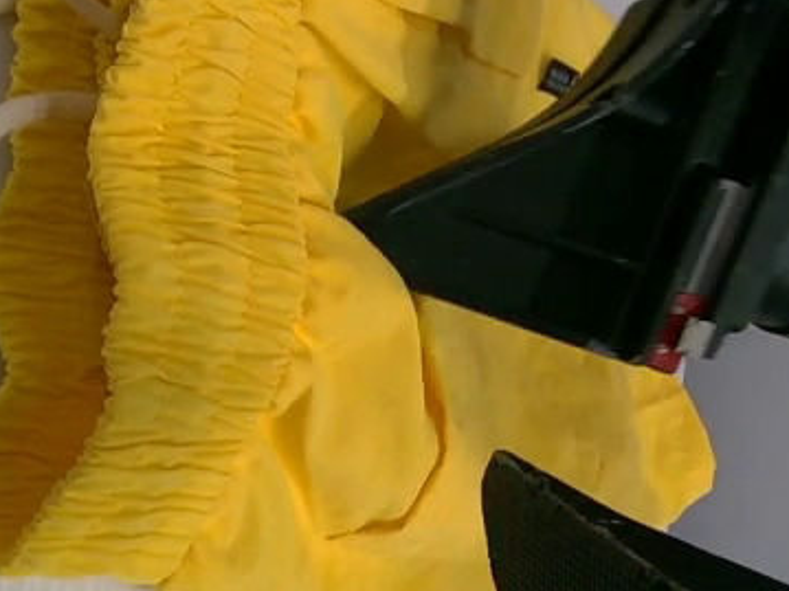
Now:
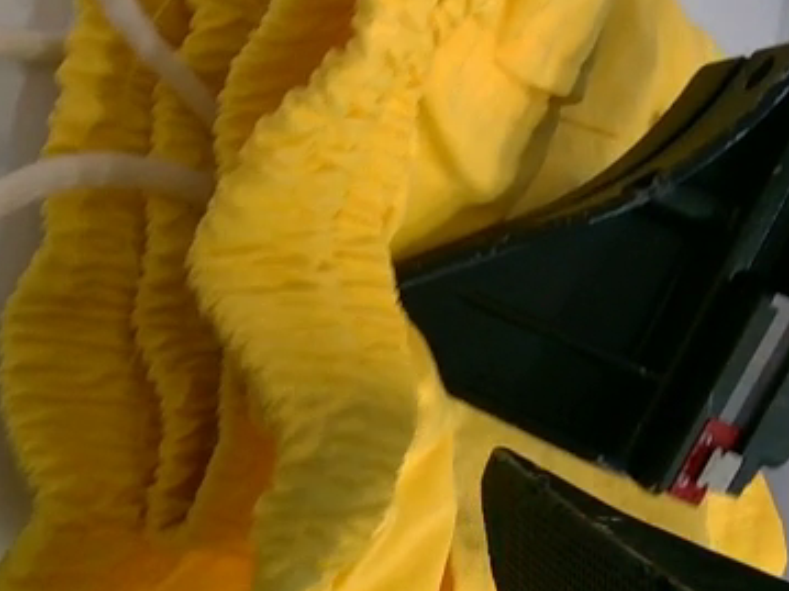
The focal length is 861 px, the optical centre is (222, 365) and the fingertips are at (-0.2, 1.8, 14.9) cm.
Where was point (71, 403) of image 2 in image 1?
[43, 299]
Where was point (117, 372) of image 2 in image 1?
[84, 277]
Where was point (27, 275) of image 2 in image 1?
[3, 195]
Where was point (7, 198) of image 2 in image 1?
out of view
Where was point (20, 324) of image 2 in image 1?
out of view
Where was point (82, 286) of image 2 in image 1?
[47, 204]
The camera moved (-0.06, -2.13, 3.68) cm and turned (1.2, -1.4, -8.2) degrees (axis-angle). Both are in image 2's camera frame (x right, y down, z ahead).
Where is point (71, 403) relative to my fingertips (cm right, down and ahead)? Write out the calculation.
Match in image 1: (43, 299)
Lens distortion: small
Without the rotation = (43, 299) rotated by (-1.2, 1.4, 8.2) degrees = (75, 294)
Shift in y = 294 - 403 = -109 px
Pixels from centre = 294 - 365 = -71 px
Depth = (focal length * move down - pixels from centre * move ahead) / shift = (861 * (-2.13) - (-71) * 3.68) / (-109) = (-1833.93 - (-261.28)) / (-109) = -1572.65 / (-109) = 14.4 cm
Right of the camera = (x - centre x) * depth / focal length = (71 - 222) * 14.4 / 861 = -2.5 cm
Down from the camera = (y - centre y) * depth / focal length = (403 - 365) * 14.4 / 861 = 0.6 cm
Offset = (right, down, depth) - fingertips = (-2.5, 0.6, 14.4) - (-0.2, 1.8, 14.9) = (-2.3, -1.2, -0.5) cm
Between the fingers? maybe
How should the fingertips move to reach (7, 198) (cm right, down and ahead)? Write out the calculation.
Match in image 1: out of view, so can't triangulate
Estimated depth ~ 14.1 cm
Right of the camera = (x - centre x) * depth / focal length = (7 - 222) * 14.1 / 861 = -3.5 cm
Down from the camera = (y - centre y) * depth / focal length = (198 - 365) * 14.1 / 861 = -2.7 cm
Offset = (right, down, depth) - fingertips = (-3.5, -2.7, 14.1) - (-0.2, 1.8, 14.9) = (-3.3, -4.5, -0.8) cm
Between the fingers? no
